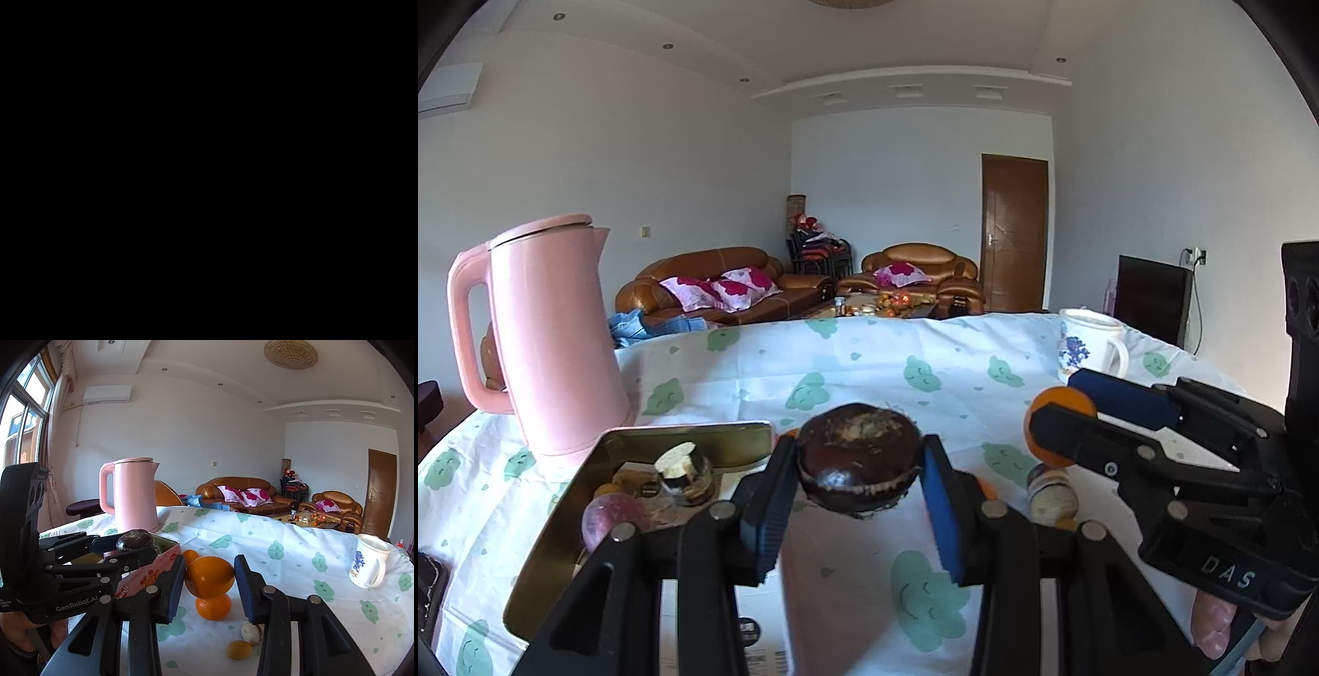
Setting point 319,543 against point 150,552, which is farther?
point 319,543

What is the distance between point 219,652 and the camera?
0.434ft

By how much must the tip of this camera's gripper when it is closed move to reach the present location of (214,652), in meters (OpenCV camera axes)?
(0.005, 0.117, 0.004)

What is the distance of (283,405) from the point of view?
2.90 meters

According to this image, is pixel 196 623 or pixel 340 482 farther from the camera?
pixel 340 482

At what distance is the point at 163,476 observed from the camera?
99.79 inches

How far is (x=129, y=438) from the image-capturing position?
205.4 centimetres

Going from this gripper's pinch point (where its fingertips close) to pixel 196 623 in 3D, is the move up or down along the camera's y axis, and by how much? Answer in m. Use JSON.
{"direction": "down", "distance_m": 0.104}

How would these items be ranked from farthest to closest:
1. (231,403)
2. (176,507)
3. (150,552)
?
(231,403) > (176,507) > (150,552)

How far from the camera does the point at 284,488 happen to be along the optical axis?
3801 millimetres

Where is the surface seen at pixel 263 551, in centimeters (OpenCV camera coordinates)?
(13.9, 8.4, 37.7)

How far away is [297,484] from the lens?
359.8 centimetres

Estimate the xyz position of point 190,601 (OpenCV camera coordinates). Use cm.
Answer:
(-2.8, 12.7, 21.8)

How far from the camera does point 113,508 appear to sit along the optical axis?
452 millimetres

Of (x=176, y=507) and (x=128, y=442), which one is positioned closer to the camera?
(x=176, y=507)

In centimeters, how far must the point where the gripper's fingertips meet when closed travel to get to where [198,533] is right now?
33.4

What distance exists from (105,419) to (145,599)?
9.175ft

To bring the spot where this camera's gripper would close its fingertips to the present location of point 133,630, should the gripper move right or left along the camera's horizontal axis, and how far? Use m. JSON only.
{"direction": "left", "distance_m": 0.032}

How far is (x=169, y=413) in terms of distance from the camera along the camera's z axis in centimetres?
227.1

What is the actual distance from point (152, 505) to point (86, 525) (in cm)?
26.6

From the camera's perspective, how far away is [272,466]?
3.95 meters

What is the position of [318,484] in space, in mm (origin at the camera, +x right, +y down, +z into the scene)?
(2911, -879, 3409)

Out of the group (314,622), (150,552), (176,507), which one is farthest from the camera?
(176,507)

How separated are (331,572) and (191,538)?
1.241 feet

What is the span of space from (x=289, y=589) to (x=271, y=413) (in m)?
4.65

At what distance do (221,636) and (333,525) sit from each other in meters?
2.26

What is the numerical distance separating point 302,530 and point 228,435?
3185mm
